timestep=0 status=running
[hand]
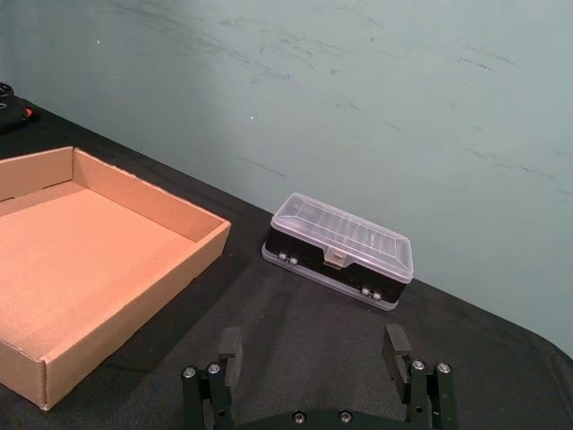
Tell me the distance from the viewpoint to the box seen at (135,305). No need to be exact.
roughly 23 centimetres
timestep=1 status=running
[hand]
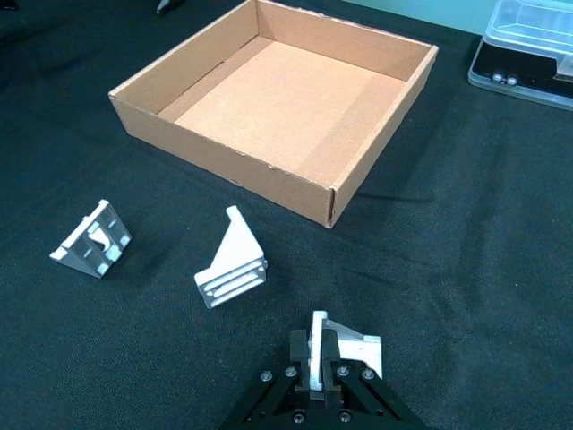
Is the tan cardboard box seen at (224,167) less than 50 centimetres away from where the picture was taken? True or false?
true
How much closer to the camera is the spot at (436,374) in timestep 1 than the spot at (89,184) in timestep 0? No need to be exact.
20 centimetres
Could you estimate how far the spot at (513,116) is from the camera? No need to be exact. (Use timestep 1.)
roughly 32 centimetres
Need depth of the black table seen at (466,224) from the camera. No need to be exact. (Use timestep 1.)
roughly 25 centimetres
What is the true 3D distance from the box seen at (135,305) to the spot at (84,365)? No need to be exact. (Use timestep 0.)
roughly 4 centimetres
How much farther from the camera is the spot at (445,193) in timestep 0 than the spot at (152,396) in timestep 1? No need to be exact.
46 centimetres
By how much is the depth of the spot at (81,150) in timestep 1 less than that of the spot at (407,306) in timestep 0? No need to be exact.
10 centimetres
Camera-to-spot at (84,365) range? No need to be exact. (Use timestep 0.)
roughly 21 centimetres
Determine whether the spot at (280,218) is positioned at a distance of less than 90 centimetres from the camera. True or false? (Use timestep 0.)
true
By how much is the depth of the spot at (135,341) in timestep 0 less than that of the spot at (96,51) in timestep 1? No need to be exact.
14 centimetres
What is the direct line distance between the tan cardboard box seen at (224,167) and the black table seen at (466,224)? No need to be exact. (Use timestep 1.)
roughly 18 centimetres
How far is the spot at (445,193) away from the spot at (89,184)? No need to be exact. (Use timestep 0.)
roughly 57 centimetres
